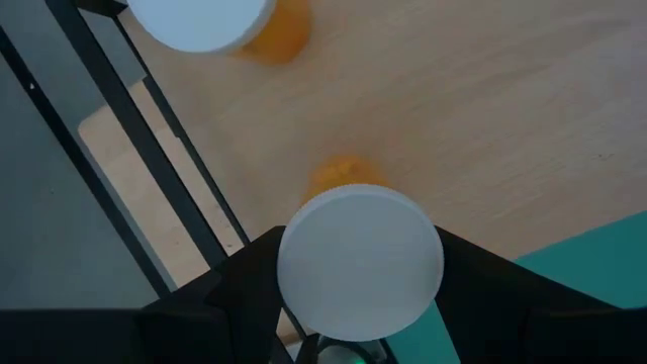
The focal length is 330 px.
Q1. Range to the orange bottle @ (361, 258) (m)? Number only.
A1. 0.085

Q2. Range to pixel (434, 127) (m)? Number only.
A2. 0.147

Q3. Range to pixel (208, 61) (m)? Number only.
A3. 0.160

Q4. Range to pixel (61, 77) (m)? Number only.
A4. 1.290

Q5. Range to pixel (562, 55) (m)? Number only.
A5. 0.132

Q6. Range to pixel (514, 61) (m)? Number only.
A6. 0.136

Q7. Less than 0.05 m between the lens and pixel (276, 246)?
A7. No

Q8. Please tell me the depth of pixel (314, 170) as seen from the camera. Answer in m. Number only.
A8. 0.163

